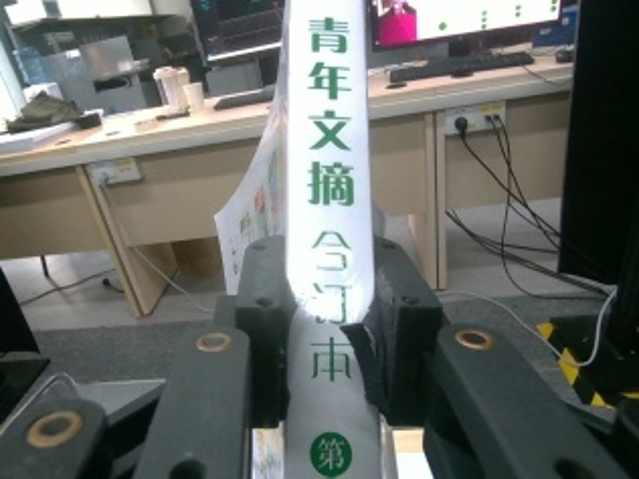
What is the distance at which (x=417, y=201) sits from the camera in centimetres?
150.0

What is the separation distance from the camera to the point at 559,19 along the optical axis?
150.3cm

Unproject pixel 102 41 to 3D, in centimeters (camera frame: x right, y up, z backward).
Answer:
(-216.6, 198.0, -419.6)

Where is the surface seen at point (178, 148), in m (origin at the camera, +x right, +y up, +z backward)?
(-0.457, 0.296, -1.395)

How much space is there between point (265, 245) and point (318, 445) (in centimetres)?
4.4

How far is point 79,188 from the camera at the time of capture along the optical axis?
1486 millimetres

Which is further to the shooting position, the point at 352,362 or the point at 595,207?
the point at 595,207

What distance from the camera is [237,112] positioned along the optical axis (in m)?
1.481

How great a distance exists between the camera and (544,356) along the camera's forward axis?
4.376 feet

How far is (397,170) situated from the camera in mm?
1445

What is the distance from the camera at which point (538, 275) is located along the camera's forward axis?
65.58 inches

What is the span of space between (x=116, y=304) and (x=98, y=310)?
0.270 feet

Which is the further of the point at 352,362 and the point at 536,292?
the point at 536,292

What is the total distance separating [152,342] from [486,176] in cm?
130.6

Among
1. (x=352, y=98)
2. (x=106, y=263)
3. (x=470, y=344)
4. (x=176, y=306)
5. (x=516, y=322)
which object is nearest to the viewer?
(x=470, y=344)

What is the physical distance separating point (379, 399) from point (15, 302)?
169.5cm

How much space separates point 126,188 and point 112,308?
65.7 cm

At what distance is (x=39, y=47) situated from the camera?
4.104 meters

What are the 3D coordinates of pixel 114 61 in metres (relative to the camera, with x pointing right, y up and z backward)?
(-2.090, 1.816, -4.301)

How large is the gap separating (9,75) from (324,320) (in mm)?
5347

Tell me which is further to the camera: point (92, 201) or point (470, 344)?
point (92, 201)

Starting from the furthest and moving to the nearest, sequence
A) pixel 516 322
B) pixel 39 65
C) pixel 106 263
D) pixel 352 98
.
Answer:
pixel 39 65 → pixel 106 263 → pixel 516 322 → pixel 352 98

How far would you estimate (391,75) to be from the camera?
1.504 meters
